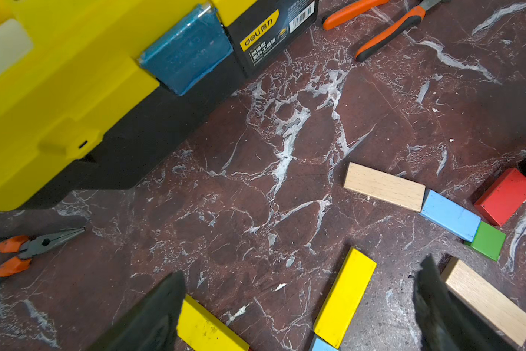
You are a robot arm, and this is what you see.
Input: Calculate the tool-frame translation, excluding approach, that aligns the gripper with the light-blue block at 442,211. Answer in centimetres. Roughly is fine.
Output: Right by 16 cm, down by 11 cm
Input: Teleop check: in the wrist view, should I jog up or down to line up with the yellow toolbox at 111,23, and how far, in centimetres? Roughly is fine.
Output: Up by 8 cm
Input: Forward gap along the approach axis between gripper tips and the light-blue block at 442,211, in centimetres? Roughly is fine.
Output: 15 cm
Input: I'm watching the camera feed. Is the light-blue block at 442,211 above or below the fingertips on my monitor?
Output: Above
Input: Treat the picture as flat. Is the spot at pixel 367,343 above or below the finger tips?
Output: Below
